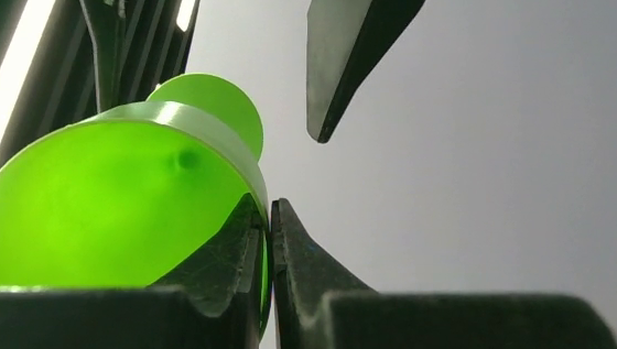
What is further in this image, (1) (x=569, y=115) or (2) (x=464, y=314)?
(1) (x=569, y=115)

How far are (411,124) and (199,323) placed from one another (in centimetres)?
66.8

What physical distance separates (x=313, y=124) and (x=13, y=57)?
245.8 centimetres

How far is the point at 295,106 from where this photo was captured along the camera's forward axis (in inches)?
28.92

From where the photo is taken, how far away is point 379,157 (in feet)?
2.24

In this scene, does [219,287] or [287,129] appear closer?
[219,287]

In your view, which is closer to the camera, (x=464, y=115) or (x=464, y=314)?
(x=464, y=314)

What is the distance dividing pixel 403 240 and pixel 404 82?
232 mm

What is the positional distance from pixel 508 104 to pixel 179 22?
2.88 metres

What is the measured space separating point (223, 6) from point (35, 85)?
1901 mm

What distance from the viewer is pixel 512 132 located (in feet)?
2.13

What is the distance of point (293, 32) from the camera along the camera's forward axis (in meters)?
0.77

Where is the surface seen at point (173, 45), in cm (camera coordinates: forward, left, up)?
(312.5, 91.6, 87.4)

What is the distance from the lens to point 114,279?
0.514 feet

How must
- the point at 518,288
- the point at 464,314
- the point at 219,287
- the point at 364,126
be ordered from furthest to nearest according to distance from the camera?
the point at 364,126
the point at 518,288
the point at 219,287
the point at 464,314

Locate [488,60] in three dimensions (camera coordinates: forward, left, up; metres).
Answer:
(0.684, -0.254, 0.163)

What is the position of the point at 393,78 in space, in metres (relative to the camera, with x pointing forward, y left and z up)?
(0.712, -0.126, 0.143)

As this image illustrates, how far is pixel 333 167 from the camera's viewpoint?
0.70m

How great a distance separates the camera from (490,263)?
0.61 metres

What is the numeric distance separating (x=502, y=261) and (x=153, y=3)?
2.85 meters

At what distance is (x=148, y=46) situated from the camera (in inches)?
115.13

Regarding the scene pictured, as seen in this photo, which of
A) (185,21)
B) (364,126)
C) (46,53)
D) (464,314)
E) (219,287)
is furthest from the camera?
(185,21)

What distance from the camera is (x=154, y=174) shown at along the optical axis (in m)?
0.16
